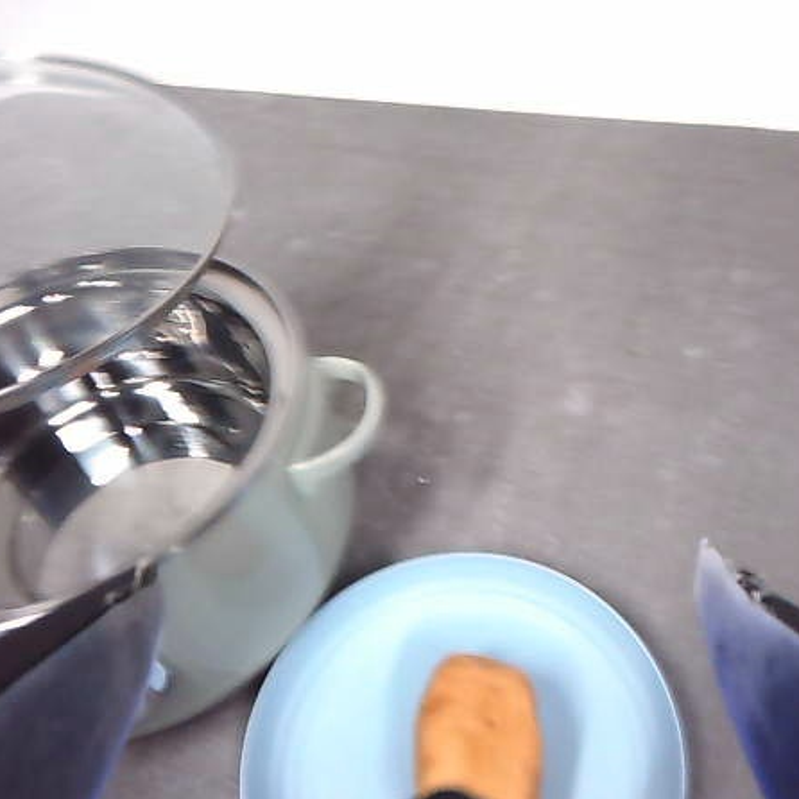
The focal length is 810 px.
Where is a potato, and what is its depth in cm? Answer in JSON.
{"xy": [479, 735], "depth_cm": 33.7}
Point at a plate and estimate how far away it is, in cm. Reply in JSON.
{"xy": [565, 665], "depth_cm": 40.6}
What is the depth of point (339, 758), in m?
0.390
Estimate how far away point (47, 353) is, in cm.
46.2
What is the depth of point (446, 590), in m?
0.430
